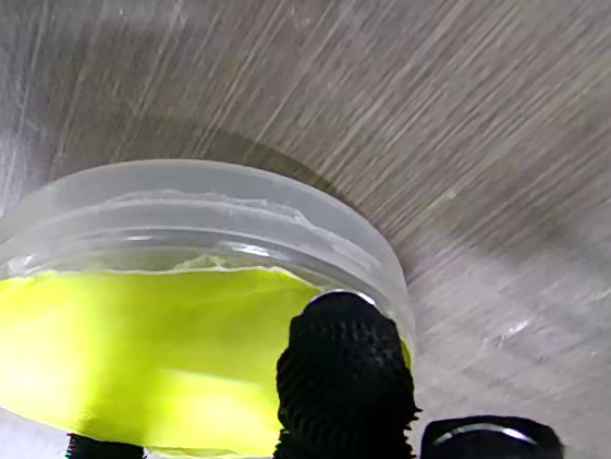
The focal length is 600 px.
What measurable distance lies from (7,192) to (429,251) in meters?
0.092

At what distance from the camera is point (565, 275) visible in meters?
0.128

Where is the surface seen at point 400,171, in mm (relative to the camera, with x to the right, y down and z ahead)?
(16, -10, 112)

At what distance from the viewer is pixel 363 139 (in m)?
0.108

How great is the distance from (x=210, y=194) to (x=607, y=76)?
6.0 centimetres

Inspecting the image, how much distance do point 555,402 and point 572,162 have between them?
8.4 centimetres

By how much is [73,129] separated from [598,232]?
3.90 inches

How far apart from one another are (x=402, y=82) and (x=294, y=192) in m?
0.023

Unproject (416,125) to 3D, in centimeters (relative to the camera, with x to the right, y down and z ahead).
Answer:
(1.7, -1.7, 10.5)

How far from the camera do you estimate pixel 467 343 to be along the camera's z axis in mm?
150

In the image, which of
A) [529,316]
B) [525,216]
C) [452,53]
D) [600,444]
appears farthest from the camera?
[600,444]

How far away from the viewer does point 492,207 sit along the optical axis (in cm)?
11.7

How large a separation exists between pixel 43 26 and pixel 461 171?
0.075m

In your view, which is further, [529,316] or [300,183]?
[529,316]

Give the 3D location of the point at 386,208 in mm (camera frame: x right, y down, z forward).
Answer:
(15, -4, 119)

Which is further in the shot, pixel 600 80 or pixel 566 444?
pixel 566 444

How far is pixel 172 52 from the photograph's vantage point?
0.321 ft

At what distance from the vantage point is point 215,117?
0.348 feet

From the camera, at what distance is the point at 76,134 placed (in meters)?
0.112

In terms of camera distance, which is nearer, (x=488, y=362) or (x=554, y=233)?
(x=554, y=233)

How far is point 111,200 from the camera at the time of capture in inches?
3.54

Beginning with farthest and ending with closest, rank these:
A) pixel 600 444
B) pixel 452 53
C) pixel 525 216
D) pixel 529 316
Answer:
1. pixel 600 444
2. pixel 529 316
3. pixel 525 216
4. pixel 452 53

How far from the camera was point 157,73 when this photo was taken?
10.1 centimetres
